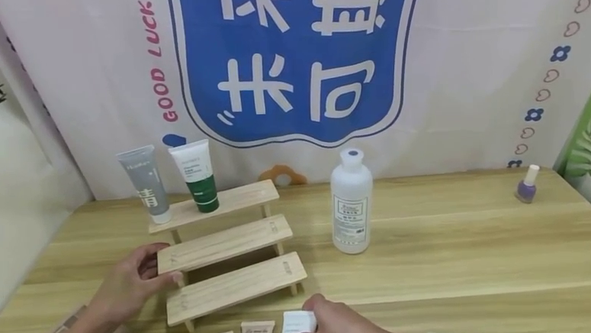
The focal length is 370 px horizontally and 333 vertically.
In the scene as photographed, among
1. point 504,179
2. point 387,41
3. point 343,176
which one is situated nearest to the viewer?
point 343,176

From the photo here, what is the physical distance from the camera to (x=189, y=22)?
547mm

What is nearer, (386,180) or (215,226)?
(215,226)

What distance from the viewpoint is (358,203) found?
55.3 centimetres

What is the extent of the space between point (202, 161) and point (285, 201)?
0.266 meters

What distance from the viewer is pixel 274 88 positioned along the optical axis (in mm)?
629

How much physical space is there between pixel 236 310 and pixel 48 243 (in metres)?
0.412

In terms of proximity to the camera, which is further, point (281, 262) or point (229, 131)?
point (229, 131)

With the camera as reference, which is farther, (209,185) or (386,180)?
(386,180)

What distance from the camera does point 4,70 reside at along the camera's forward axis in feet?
1.929

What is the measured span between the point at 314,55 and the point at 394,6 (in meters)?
0.149

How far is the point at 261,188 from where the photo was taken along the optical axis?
590 mm

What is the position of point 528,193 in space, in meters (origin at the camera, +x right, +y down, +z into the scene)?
(0.433, 0.056, 0.685)

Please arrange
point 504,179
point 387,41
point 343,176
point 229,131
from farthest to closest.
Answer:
point 504,179
point 229,131
point 387,41
point 343,176

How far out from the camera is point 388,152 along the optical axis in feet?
2.449

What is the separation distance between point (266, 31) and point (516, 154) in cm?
58.7

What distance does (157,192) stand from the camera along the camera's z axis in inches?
20.65

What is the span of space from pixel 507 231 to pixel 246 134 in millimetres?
497

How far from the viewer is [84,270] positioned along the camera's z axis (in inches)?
24.81

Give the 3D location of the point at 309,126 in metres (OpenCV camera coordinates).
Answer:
(0.027, -0.083, 0.682)

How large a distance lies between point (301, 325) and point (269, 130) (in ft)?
1.173

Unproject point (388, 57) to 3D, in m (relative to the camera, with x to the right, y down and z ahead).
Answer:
(0.161, -0.209, 0.612)

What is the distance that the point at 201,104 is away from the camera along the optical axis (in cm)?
63.8
